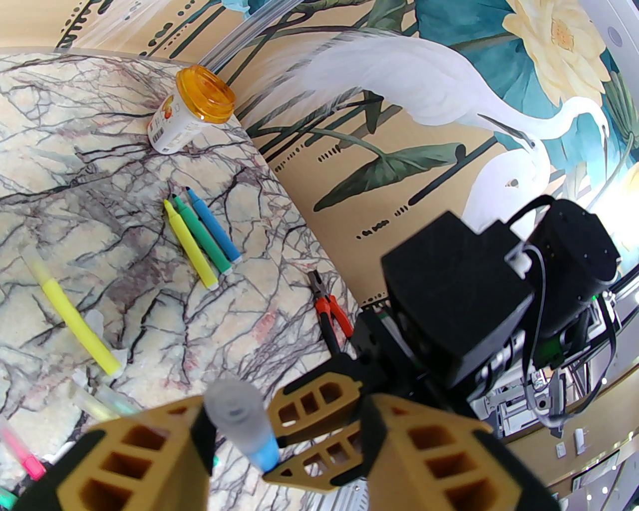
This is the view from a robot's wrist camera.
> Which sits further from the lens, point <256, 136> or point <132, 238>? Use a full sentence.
Of point <132, 238> and point <256, 136>, the more remote from the camera is point <256, 136>.
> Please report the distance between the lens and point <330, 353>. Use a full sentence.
Point <330, 353> sits 52.8 cm from the camera.
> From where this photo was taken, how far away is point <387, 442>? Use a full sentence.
The z-distance from the camera to point <387, 442> is 6.5 cm.
